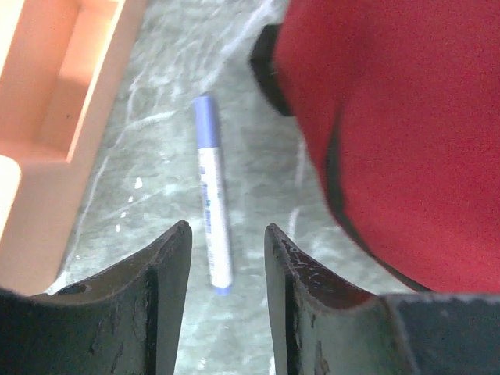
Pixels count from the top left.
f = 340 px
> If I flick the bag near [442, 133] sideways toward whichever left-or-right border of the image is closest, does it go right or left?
right
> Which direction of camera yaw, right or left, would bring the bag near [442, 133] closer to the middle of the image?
right
